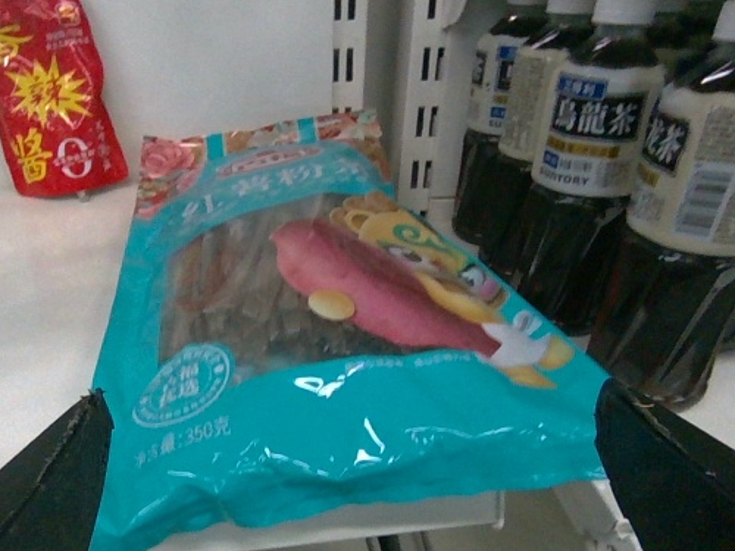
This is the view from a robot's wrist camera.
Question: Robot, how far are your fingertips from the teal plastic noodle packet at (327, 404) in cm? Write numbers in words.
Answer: Twelve centimetres

